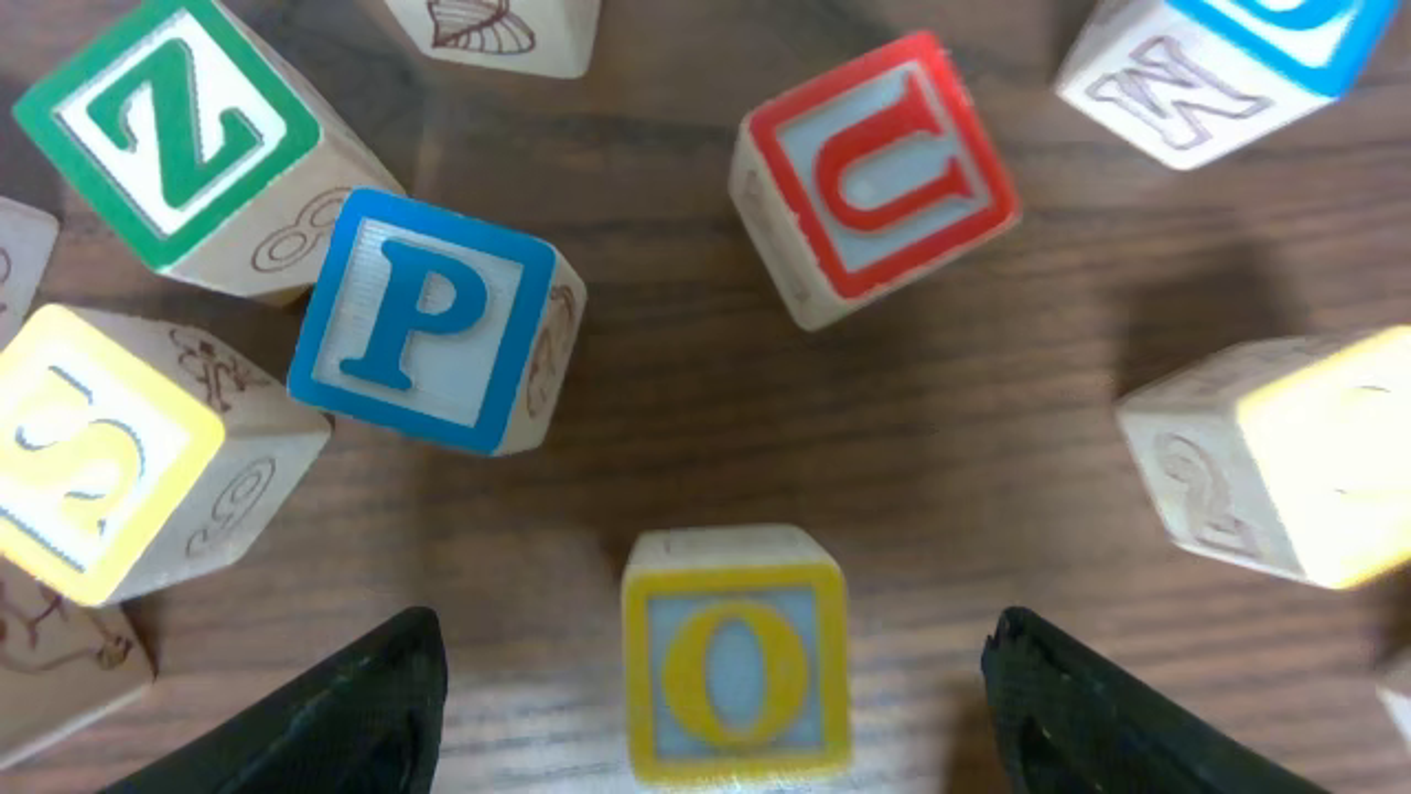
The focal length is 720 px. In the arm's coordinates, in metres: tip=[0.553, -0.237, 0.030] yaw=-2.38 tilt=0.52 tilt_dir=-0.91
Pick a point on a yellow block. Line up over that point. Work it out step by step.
Yellow block: at (111, 440)
Where the gripper would land: (703, 652)
Offset right in the image ≈ -0.078 m
Offset up in the image ≈ 0.027 m
Image right, in the arm's axes = (cos(yaw), sin(yaw)) = (cos(-2.38), sin(-2.38)) = (-0.724, -0.690)
Image up, in the arm's axes = (-sin(yaw), cos(yaw)) = (0.690, -0.724)
Move = offset right × image right + offset up × image up = -0.078 × (-0.724, -0.690) + 0.027 × (0.690, -0.724) = (0.075, 0.034) m
Target = tip + move = (0.553, -0.237) + (0.075, 0.034) = (0.628, -0.203) m
Distance to move = √(0.075² + 0.034²) = 0.082 m
Lined up before moving (within 0.02 m)? 0.082 ≥ 0.02, so no
